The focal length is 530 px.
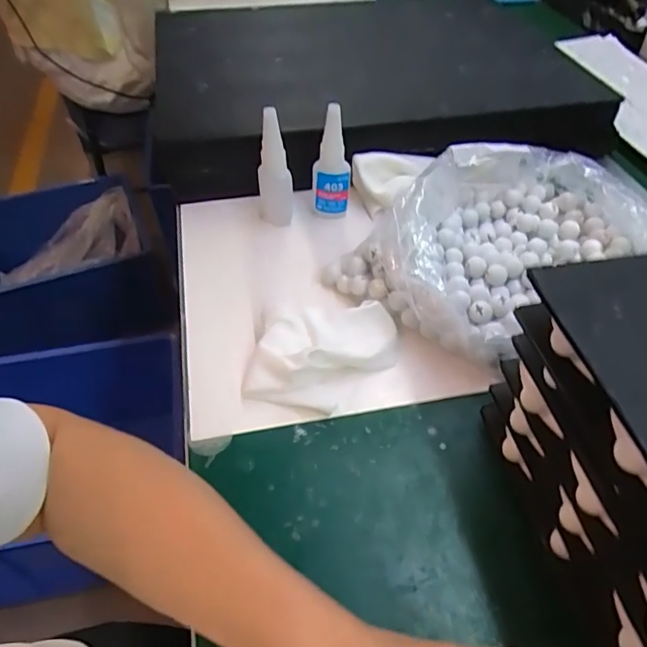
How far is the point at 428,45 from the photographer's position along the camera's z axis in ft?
2.52

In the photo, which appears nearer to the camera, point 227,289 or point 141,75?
point 227,289

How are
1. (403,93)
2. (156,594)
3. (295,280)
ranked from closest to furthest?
(156,594)
(295,280)
(403,93)

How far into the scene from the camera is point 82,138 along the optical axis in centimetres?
179.5

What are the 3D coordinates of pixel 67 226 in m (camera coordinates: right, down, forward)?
(-0.718, -0.271, 1.483)

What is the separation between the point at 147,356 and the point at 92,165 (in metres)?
0.97

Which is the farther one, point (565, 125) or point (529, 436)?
point (565, 125)

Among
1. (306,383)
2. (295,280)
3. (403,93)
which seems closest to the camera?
(306,383)

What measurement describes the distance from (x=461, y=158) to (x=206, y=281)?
305 mm

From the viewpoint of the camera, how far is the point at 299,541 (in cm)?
30.9

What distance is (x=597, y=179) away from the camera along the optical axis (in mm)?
431

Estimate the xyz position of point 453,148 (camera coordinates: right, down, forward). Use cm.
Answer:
(11.5, -15.5, 46.7)

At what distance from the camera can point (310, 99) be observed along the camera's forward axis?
558 mm

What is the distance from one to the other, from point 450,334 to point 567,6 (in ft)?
2.58

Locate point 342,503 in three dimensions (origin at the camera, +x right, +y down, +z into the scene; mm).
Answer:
(12, 111, 326)

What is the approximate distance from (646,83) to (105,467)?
84.5 centimetres

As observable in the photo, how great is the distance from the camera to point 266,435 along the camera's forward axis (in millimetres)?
355

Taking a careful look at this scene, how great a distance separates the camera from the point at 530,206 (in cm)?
48.0

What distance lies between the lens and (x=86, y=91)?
128.3 centimetres

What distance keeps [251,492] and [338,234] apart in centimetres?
26.5

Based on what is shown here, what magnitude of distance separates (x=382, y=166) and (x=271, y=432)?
29.1cm

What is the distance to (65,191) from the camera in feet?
4.82

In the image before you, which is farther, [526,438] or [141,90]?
[141,90]
